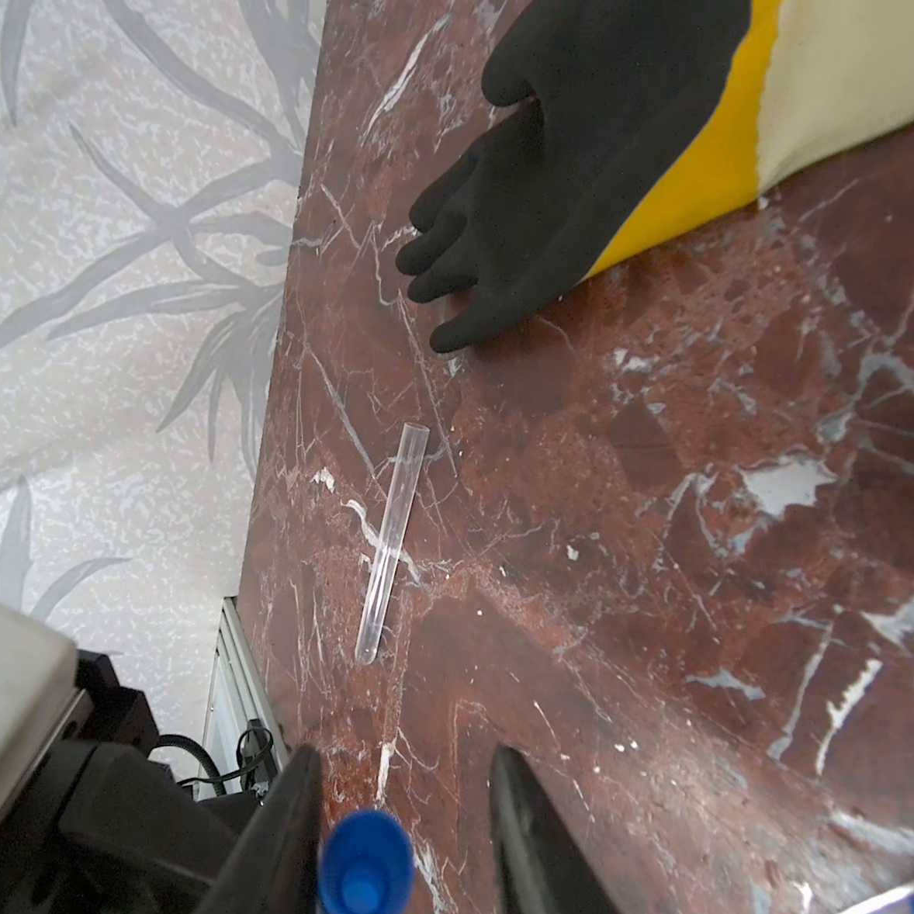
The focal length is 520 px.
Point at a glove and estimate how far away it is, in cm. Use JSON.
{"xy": [679, 102], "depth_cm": 16.0}
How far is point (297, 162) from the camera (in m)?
0.616
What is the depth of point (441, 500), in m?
0.288
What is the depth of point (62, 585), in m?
0.634
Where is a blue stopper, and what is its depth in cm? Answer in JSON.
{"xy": [368, 851], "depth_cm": 8.6}
